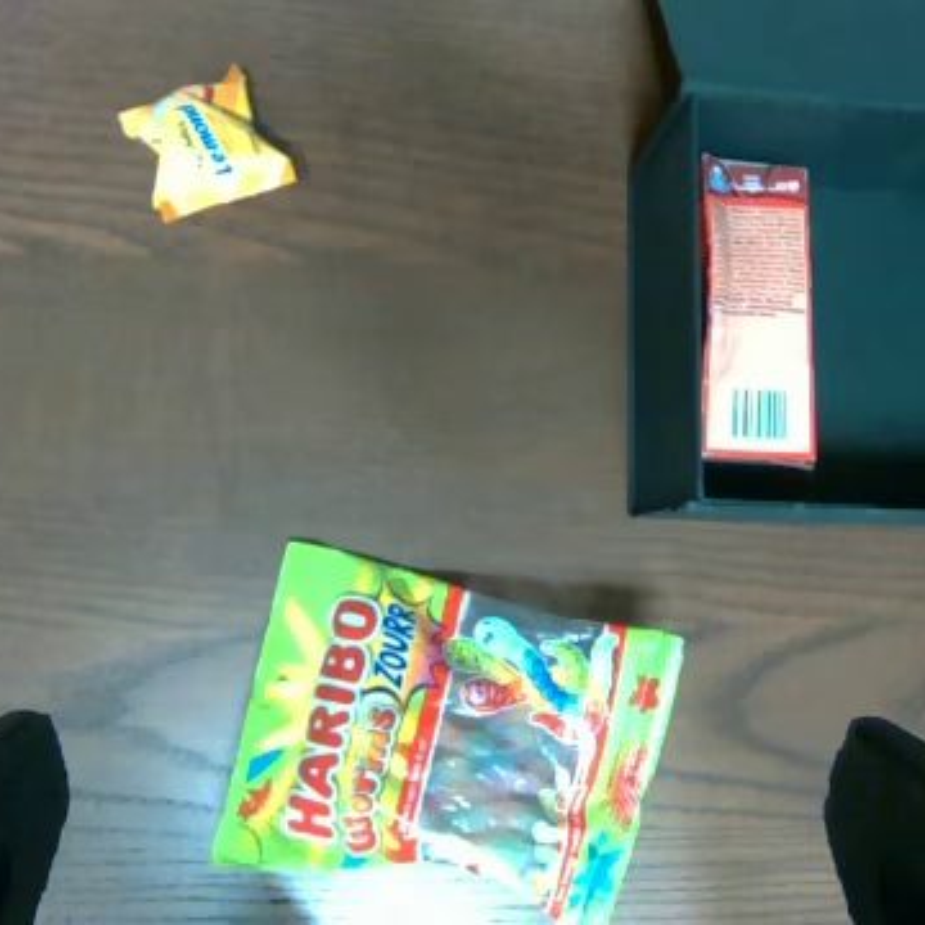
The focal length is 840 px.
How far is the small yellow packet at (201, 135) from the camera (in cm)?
40.3
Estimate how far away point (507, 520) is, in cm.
40.9
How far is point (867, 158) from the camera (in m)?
0.410
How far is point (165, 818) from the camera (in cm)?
37.9
